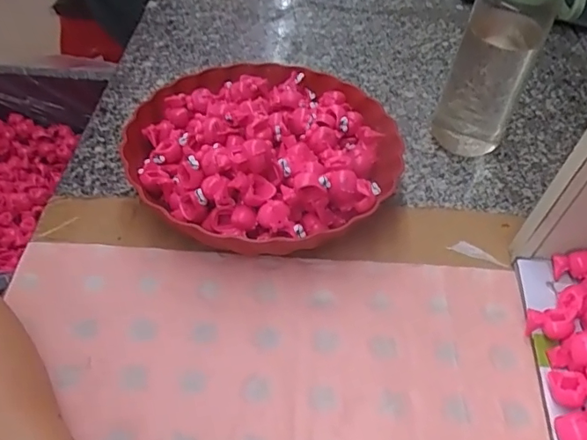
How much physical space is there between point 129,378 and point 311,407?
0.410 feet

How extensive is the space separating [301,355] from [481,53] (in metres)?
0.320

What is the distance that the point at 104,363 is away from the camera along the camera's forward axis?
0.358 meters

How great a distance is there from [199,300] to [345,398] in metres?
0.130

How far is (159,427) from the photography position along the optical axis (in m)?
0.330

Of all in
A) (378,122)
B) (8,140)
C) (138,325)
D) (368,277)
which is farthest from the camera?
(8,140)

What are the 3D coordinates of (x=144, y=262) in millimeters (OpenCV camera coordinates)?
(-119, 34, 410)

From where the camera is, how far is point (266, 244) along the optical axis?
0.378 meters

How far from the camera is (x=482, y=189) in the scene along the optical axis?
49.9cm

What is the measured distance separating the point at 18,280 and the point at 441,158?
396 millimetres

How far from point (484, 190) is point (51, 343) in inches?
15.65

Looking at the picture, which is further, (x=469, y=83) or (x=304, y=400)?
(x=469, y=83)

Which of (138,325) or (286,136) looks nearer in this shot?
(138,325)

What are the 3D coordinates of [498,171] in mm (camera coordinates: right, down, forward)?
(205, -49, 515)

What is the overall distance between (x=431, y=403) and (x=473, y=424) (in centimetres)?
3.0

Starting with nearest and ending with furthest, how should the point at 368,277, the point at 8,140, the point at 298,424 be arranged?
the point at 298,424
the point at 368,277
the point at 8,140

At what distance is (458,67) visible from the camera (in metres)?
0.498

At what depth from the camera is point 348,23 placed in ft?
2.152

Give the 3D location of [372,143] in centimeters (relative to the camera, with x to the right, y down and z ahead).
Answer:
(7.3, -7.0, 47.5)

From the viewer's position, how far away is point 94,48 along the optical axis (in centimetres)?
91.1

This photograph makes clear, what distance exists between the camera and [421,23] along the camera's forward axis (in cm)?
67.8

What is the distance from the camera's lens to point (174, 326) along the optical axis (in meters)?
0.379

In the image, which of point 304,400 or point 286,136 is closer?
point 304,400
